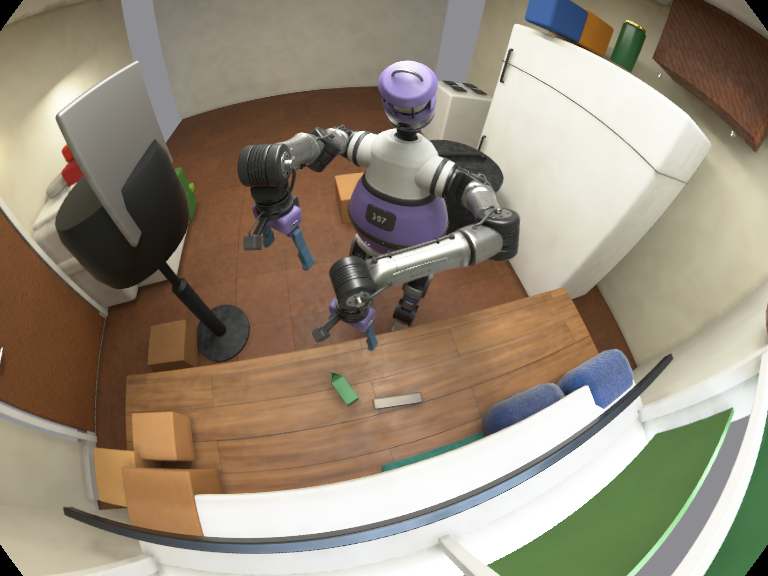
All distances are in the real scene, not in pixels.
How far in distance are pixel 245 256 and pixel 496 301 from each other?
2.062 m

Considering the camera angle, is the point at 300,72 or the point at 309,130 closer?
the point at 309,130

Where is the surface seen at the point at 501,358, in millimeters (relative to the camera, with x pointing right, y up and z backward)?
(494, -296, -1074)

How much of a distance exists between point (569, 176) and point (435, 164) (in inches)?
49.84

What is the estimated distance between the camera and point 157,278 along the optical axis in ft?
5.960

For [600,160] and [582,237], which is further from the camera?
[582,237]

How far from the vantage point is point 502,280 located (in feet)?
7.149

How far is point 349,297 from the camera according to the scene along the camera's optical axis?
1.443 feet

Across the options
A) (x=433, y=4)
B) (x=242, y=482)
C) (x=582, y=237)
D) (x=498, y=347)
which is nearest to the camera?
(x=242, y=482)

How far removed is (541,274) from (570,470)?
1.559 m

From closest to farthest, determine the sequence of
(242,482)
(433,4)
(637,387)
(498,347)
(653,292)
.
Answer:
(637,387), (242,482), (498,347), (653,292), (433,4)

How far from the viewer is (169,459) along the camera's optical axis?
24.15 inches

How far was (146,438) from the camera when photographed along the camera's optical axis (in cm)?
62.8

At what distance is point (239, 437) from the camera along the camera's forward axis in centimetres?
81.9

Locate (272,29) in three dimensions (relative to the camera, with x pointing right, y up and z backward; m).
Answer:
(-1.922, 4.457, -3.038)

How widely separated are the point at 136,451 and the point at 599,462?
1.666 m

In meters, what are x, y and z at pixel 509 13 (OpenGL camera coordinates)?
(1.583, 3.463, -2.013)

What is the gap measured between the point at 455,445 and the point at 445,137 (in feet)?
10.591

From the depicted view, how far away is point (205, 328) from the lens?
1702 mm

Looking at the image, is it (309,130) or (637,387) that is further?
(309,130)

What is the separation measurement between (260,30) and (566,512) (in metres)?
6.328

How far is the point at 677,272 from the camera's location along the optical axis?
1.336 m

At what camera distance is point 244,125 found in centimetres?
342.8
